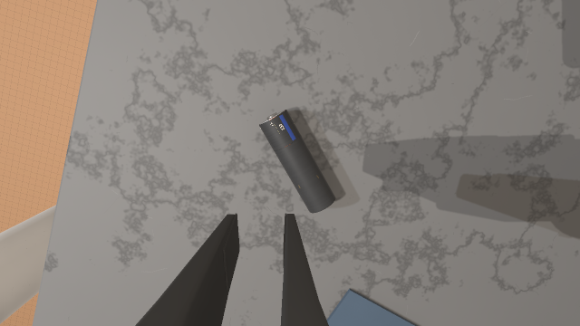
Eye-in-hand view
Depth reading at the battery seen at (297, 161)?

around 21.1 centimetres

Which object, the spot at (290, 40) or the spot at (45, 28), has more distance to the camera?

the spot at (45, 28)

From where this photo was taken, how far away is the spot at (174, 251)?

around 24.5 centimetres

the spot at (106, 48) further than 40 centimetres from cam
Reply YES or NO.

NO

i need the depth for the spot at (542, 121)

around 23.0 centimetres

